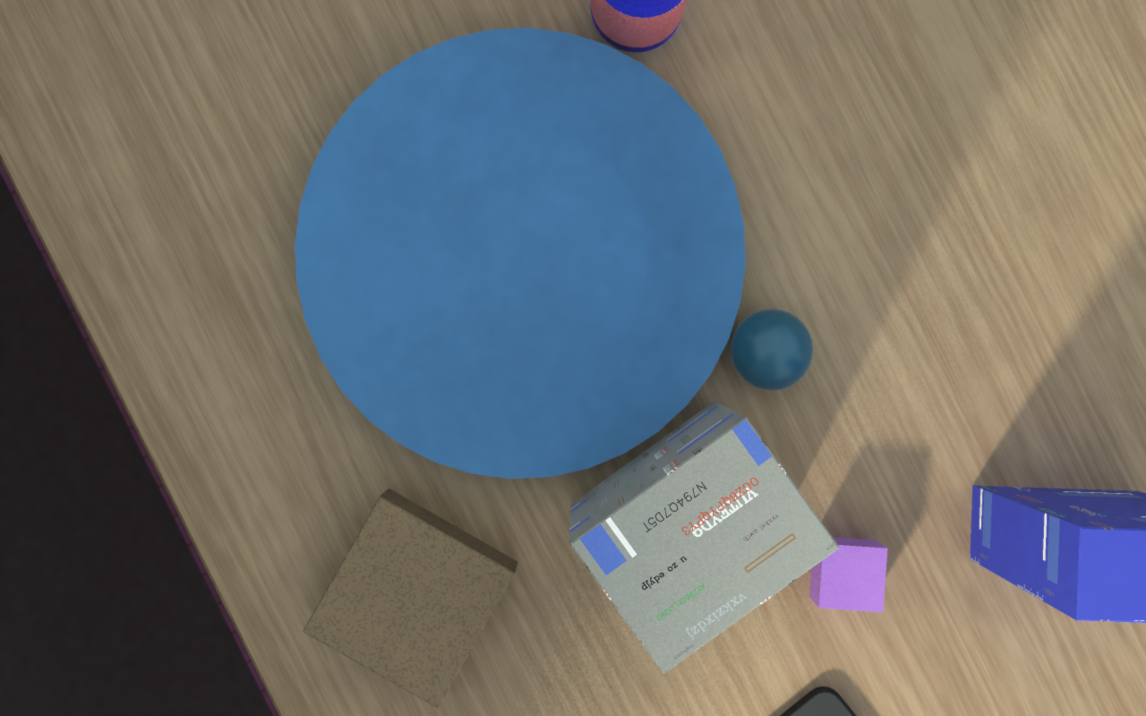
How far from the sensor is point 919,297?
84.4 centimetres

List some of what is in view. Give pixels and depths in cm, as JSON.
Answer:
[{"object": "plate", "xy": [520, 252], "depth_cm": 84.0}]

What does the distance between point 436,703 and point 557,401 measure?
0.169 meters

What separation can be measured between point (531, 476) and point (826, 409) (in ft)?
0.536

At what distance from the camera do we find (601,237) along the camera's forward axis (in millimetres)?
840

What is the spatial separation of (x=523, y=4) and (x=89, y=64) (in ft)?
0.771

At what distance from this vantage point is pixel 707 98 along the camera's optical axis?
843 mm

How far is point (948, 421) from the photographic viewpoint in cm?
84.5

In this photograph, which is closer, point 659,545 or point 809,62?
point 659,545

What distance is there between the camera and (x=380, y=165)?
832 millimetres

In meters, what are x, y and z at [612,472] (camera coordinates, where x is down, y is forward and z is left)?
(0.061, 0.846, -0.021)

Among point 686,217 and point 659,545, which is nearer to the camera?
point 659,545

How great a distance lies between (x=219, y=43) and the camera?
84.3 cm

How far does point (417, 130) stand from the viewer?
833mm

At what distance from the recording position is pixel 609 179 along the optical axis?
2.755ft

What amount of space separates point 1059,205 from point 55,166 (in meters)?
0.539

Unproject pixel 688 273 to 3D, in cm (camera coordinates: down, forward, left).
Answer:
(-4.5, 83.2, -6.1)
